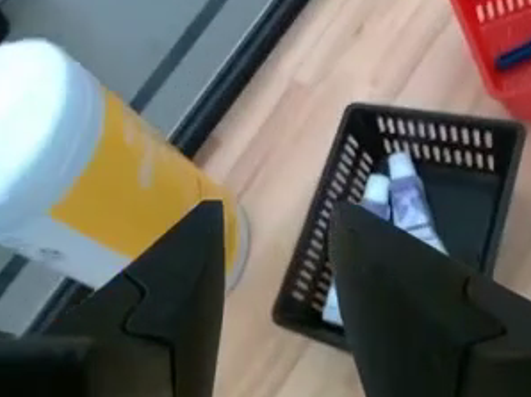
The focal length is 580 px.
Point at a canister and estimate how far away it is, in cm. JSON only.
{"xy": [54, 170], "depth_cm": 27.8}
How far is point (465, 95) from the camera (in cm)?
41.6
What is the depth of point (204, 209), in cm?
10.2
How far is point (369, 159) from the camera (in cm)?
41.0
